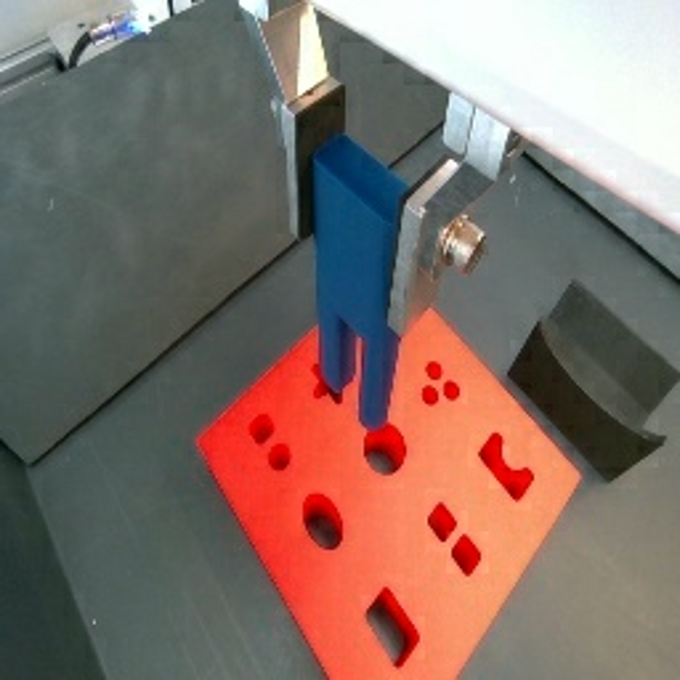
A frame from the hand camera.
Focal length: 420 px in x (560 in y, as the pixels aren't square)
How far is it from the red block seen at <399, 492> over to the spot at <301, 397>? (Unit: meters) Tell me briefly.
Close to 0.103 m.
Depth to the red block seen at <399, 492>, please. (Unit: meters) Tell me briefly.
Roughly 0.335 m from the viewpoint.
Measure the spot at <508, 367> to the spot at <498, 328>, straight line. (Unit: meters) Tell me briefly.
It comes to 0.038 m.
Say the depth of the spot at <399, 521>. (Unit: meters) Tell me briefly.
The depth is 0.325 m.
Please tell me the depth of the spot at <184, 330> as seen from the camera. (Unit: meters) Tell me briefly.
That's 0.441 m.
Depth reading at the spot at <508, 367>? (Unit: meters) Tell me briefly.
Somewhere near 0.440 m.
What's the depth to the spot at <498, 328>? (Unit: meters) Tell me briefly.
That's 0.460 m.
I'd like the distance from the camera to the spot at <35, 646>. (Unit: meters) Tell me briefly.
Somewhere near 0.283 m.
